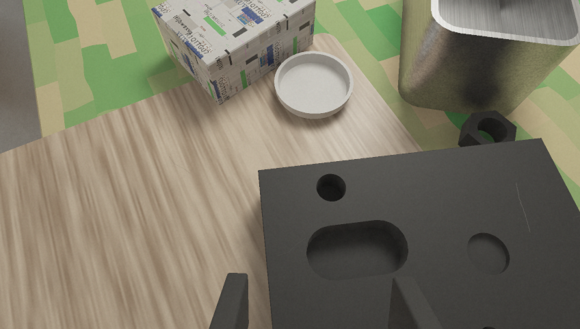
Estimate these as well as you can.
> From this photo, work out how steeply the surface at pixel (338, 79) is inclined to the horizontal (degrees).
1
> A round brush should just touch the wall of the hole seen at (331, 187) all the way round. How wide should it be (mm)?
18
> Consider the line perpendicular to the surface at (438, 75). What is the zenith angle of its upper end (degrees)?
90
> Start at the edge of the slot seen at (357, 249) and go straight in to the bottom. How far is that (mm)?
15
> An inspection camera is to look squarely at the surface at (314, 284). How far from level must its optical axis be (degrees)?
90
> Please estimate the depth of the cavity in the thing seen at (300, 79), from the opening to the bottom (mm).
9
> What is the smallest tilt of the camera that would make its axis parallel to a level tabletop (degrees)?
64
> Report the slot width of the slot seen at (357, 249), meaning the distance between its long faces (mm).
30
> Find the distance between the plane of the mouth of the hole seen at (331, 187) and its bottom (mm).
19
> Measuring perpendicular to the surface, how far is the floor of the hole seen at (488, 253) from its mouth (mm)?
4
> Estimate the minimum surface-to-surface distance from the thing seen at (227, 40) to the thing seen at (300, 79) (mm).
6
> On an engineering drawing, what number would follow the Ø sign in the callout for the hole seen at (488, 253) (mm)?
23
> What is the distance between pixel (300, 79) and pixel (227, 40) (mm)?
68
